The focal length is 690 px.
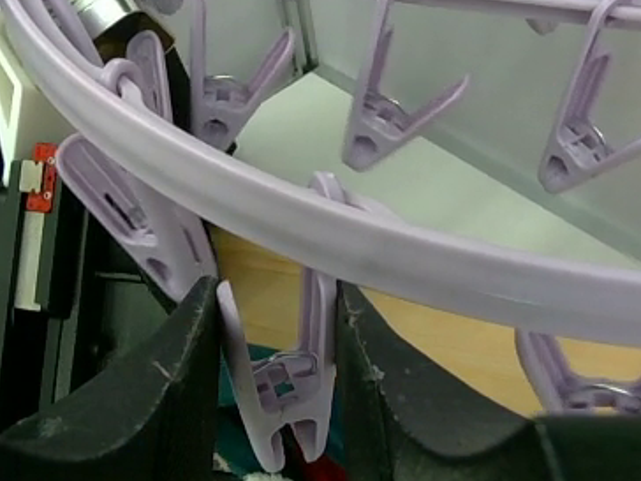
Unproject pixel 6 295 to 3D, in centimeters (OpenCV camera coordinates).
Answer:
(-9.1, 1.6, 19.5)

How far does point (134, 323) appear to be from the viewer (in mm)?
216

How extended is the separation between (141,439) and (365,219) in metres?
0.059

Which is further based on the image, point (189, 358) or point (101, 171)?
point (101, 171)

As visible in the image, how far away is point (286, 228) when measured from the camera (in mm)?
122

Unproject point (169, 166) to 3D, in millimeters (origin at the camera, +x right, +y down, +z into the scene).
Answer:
(-29, -14, 131)

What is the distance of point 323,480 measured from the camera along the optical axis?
0.188 meters

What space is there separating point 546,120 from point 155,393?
0.625 metres

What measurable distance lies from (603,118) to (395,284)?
550 mm

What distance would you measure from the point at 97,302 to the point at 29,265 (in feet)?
0.085

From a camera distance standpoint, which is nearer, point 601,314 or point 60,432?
point 60,432

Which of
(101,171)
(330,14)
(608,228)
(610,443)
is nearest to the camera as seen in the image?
(610,443)

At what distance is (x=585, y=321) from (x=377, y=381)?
0.044 m

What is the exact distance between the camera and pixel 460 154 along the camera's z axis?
746 millimetres

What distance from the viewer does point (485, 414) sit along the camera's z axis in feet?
0.265

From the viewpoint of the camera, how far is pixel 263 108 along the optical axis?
0.837m

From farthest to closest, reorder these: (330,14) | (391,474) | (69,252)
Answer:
1. (330,14)
2. (69,252)
3. (391,474)

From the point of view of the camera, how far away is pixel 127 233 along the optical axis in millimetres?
180

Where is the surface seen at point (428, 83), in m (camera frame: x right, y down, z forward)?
(0.118, -0.171, 0.749)

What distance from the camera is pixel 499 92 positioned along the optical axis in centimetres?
67.9

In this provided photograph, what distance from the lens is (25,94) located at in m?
0.195

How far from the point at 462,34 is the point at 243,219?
0.604 meters

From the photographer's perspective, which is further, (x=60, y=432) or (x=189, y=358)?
(x=189, y=358)
